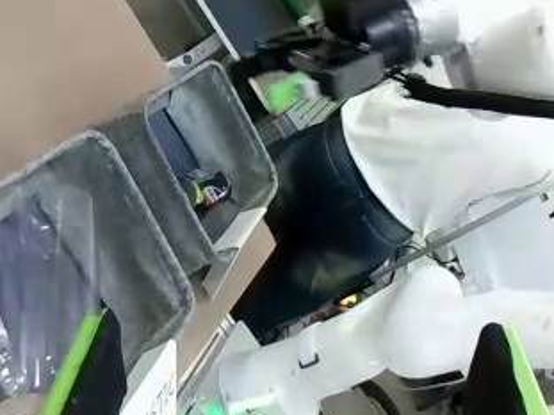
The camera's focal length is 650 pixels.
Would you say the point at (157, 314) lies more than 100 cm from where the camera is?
No
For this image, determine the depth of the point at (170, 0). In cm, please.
Estimated at 340.4 cm.
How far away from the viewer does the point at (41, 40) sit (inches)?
Roughly 31.5 in.
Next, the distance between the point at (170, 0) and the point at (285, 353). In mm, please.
2839 mm or so.
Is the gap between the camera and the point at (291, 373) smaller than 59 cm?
No
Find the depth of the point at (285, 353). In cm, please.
About 98.8 cm.
